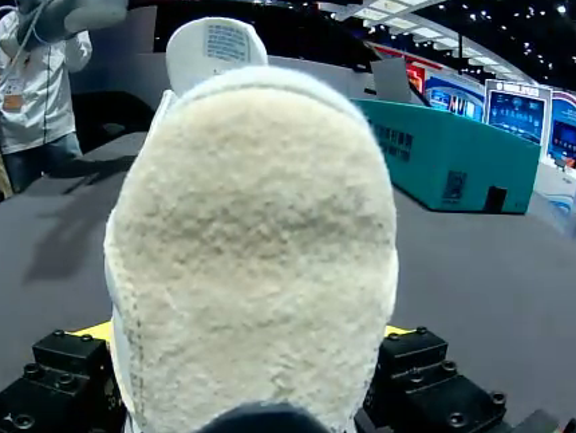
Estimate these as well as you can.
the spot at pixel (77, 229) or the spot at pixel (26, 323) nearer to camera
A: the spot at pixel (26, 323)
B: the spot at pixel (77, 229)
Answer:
A
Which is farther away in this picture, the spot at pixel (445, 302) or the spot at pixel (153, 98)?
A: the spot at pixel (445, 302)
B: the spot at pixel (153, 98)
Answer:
B
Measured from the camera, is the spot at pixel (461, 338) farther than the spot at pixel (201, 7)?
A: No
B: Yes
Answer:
A
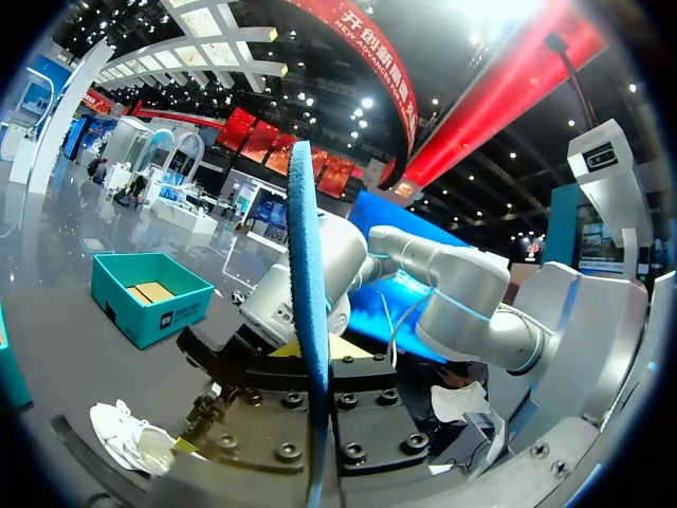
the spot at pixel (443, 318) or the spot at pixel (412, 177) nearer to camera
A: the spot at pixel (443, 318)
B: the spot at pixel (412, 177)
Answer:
A
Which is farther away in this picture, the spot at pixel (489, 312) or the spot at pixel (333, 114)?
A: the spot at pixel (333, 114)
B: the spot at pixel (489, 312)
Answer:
A
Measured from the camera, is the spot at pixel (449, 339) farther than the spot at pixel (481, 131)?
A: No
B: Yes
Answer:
A
